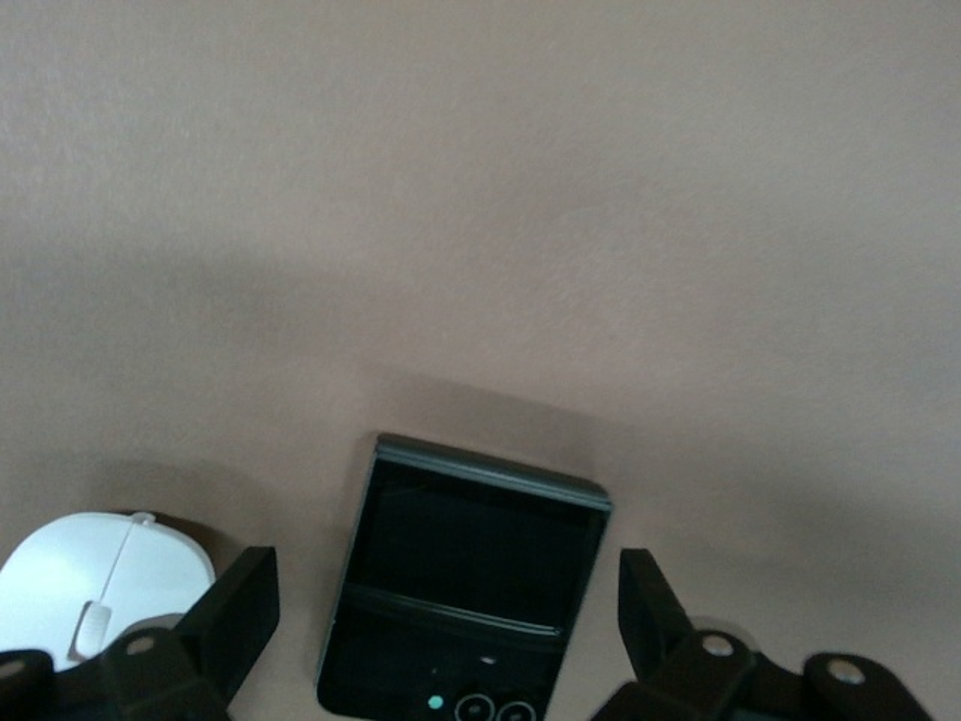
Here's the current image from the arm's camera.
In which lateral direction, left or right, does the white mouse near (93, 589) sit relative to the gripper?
Left, as far as I can tell.
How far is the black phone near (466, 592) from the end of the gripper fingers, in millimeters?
Looks like 6 millimeters.
